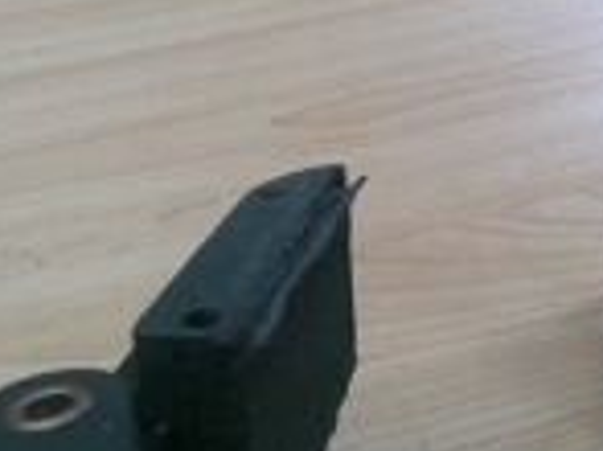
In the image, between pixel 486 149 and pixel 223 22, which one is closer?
pixel 486 149

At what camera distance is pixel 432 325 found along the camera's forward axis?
0.676 feet

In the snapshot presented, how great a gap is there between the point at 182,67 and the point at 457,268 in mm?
114

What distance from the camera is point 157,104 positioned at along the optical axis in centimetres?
27.1

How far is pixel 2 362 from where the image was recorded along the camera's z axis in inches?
8.53

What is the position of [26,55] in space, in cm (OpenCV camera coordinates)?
(-8.0, -5.2, 29.3)

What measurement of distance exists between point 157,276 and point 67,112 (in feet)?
0.232

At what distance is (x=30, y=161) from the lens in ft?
0.852

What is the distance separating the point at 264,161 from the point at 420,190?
44 mm

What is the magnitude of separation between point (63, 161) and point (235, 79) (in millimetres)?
53

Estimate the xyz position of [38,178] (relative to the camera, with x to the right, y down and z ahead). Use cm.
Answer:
(-6.6, -1.3, 25.5)

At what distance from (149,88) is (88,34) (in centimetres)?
3.6

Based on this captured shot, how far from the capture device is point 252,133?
258mm

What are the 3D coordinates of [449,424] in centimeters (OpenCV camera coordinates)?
(3.1, 4.2, 18.9)

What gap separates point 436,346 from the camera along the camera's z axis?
202mm

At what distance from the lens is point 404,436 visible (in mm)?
188

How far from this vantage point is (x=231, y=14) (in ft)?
0.978

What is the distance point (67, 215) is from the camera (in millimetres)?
245
